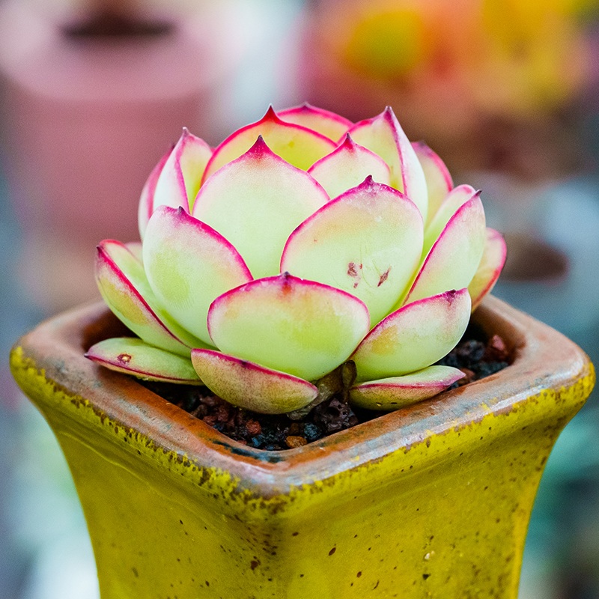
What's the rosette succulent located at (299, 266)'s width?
5.9 centimeters

